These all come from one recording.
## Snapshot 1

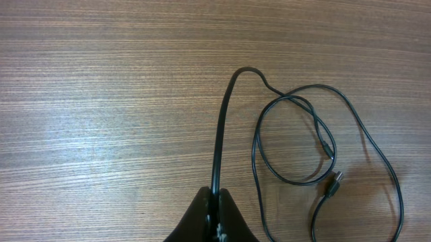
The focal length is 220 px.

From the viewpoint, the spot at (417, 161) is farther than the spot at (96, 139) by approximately 5.0 cm.
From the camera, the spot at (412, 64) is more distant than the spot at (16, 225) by 9.1 cm.
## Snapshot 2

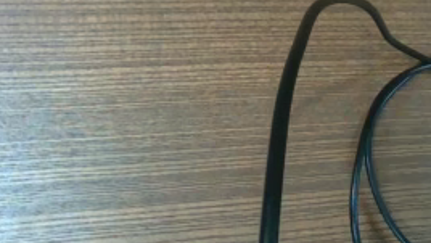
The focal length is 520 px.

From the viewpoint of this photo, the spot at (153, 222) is 25.1 cm away.
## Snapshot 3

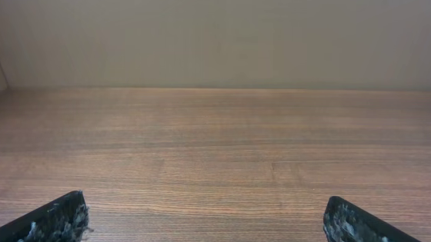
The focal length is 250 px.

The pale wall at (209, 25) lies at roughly 56.4 cm from the camera.
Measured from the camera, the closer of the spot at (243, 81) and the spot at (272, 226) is the spot at (272, 226).
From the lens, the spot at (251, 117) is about 50.3 cm away.
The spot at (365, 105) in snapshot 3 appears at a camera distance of 55.3 cm.
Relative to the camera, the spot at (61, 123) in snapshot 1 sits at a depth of 23.7 cm.
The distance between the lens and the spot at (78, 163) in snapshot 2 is 25.4 cm.
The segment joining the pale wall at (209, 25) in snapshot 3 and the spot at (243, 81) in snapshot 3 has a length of 15.8 cm.
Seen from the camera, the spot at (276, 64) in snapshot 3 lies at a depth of 60.6 cm.
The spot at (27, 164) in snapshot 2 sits 25.3 cm from the camera.
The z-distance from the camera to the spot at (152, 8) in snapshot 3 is 54.7 cm.
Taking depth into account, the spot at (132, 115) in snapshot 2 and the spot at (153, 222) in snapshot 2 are 5.3 cm apart.
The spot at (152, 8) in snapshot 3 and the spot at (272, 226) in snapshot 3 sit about 49.8 cm from each other.
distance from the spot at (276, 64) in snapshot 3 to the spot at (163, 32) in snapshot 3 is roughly 28.1 cm
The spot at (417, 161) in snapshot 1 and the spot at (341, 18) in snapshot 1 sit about 22.0 cm from each other.
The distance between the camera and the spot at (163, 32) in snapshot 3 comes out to 57.2 cm.
